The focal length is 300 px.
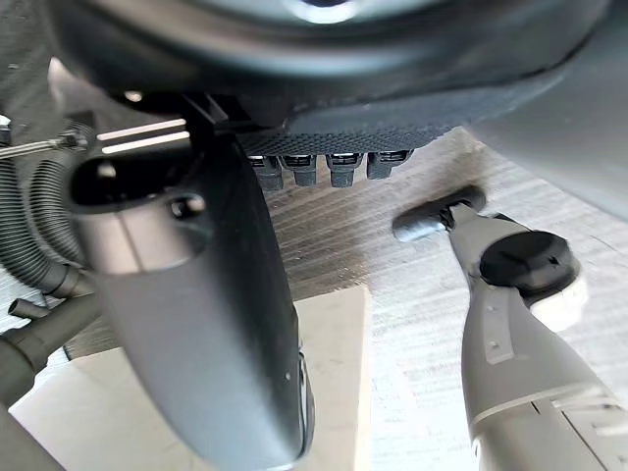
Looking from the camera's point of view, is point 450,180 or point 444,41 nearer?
point 444,41

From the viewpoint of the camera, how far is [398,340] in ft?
2.72

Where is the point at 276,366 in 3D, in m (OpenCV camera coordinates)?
(-0.010, 0.028, 0.065)

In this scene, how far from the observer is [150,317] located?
46mm

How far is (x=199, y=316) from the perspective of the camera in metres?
0.05

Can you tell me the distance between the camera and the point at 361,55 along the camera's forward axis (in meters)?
0.04

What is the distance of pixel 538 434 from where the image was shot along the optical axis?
0.654 feet

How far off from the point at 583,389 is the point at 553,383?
1.8cm

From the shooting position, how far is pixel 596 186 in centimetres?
14.8

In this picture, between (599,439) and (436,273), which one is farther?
(436,273)

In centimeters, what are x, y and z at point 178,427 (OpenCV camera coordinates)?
(-2.9, 3.9, 6.1)

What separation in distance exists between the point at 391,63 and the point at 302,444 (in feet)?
0.32

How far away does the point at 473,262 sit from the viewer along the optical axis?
14.80 inches

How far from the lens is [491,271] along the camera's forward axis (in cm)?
32.7

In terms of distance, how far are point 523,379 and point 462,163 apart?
0.49 meters

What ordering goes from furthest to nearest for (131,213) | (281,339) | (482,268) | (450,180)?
(450,180)
(482,268)
(281,339)
(131,213)

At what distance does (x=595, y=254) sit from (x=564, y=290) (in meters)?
0.50

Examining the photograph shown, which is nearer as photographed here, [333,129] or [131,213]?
[131,213]

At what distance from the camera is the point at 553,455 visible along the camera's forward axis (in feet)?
0.61

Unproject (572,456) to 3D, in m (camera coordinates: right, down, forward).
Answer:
(0.160, 0.139, 0.182)

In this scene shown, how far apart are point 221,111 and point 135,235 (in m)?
0.03

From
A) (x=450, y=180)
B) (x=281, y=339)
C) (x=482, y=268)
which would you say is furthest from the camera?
(x=450, y=180)
